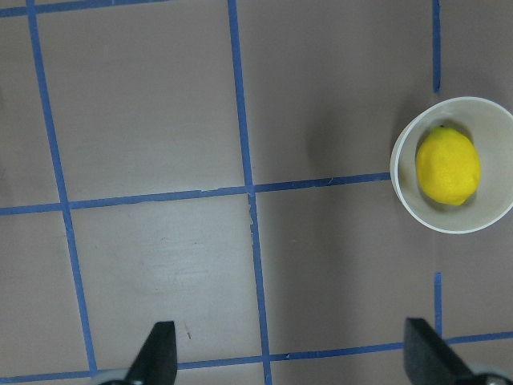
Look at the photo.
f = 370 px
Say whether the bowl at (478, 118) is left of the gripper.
no
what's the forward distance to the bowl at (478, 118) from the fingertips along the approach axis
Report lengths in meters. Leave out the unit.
0.281
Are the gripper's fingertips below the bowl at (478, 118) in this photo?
yes
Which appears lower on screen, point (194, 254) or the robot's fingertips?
the robot's fingertips
